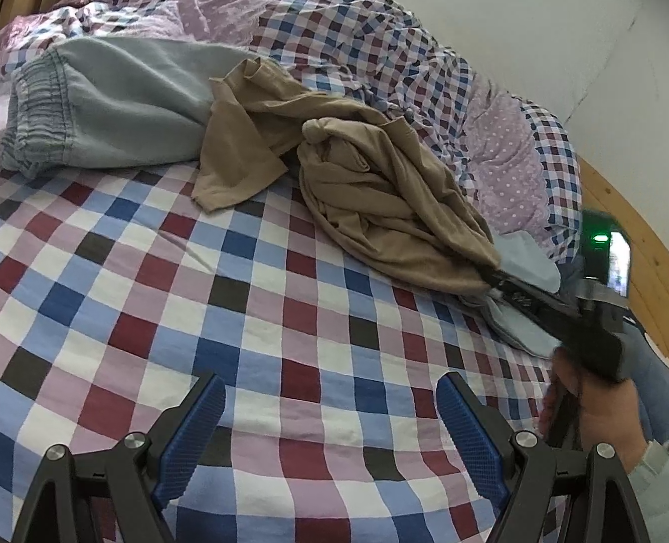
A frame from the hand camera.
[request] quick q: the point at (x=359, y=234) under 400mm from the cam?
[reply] yep
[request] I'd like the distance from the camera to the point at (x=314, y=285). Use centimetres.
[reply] 23.2cm from the camera.
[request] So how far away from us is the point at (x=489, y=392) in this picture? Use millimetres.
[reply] Roughly 253mm.
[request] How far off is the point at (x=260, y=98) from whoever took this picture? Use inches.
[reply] Close to 10.7in.
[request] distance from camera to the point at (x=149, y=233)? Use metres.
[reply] Its depth is about 0.190m.
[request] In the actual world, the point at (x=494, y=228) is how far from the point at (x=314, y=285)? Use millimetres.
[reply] About 536mm.
